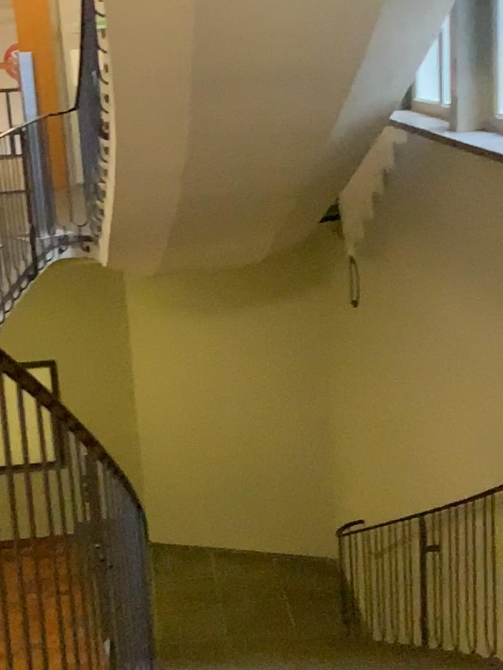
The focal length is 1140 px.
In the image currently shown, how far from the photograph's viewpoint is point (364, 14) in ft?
15.7

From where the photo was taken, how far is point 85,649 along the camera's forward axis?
297 centimetres

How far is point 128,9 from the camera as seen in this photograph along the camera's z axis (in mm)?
4483

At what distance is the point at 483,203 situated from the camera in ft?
16.4
